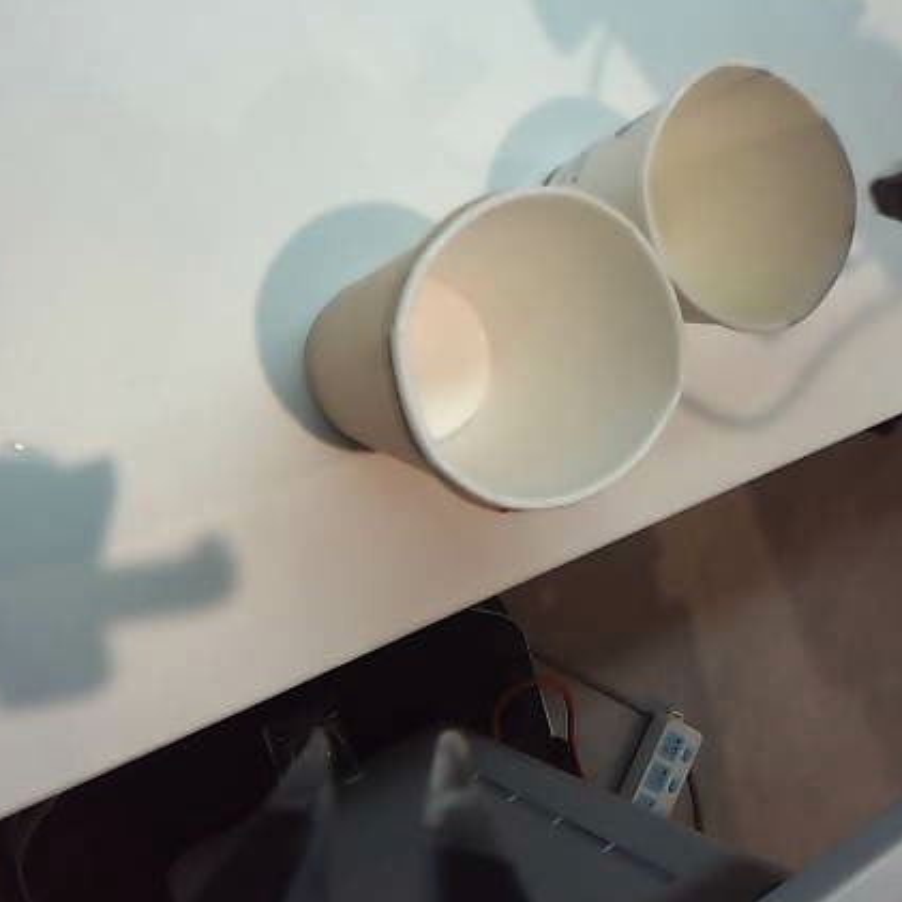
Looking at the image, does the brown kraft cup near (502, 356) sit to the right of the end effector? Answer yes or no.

yes

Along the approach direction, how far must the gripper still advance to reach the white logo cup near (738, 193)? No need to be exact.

Roughly 0.23m.

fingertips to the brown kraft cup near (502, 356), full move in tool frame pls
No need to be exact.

It's 0.01m right, 0.06m down and 0.21m forward in the gripper's frame.

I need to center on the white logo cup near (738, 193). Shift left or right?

I'm going with right.

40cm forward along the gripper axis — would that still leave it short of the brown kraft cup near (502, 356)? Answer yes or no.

no

